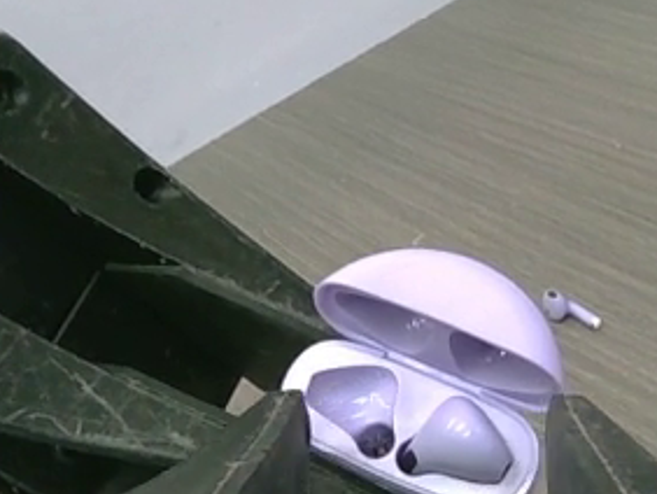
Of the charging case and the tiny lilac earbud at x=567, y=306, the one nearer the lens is the charging case.
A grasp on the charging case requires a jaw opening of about four centimetres.
